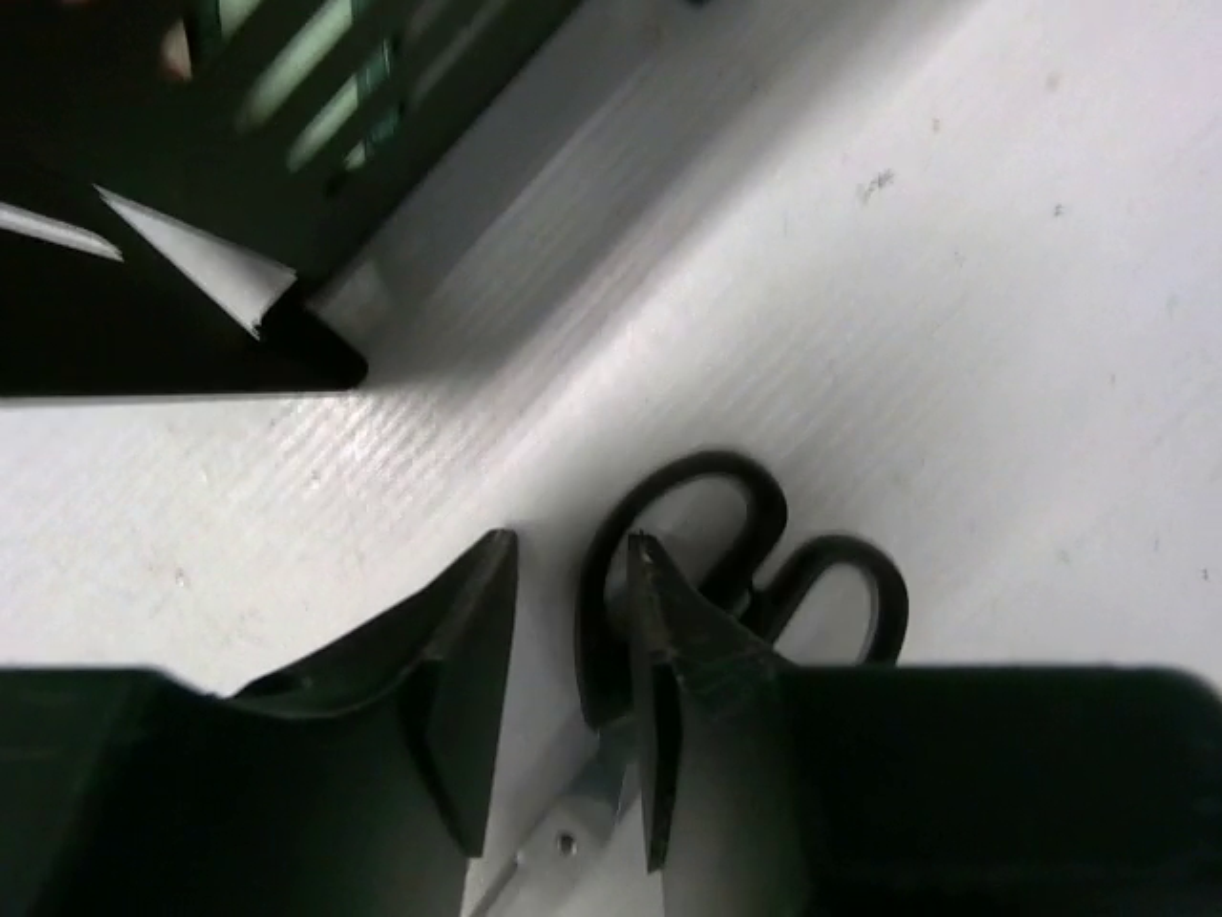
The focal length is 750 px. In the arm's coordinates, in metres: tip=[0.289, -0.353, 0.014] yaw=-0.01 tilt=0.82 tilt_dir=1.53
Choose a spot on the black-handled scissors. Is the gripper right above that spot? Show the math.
Black-handled scissors: pixel (575, 830)
Spot straight below the gripper: (569, 547)
Error right in the picture ≈ 0.002 m
Error up in the picture ≈ -0.059 m
Picture right, in the arm's axes = (cos(yaw), sin(yaw)) = (cos(-0.01), sin(-0.01)) = (1.000, -0.010)
Picture up, in the arm's axes = (-sin(yaw), cos(yaw)) = (0.010, 1.000)
Move = error right × picture right + error up × picture up = 0.002 × (1.000, -0.010) + (-0.059) × (0.010, 1.000) = (0.001, -0.059) m
Target = tip + move = (0.289, -0.353) + (0.001, -0.059) = (0.290, -0.412) m
Distance to move = √(0.001² + (-0.059)²) = 0.059 m
Lined up (within 0.02 m)? 0.059 ≥ 0.02, so no
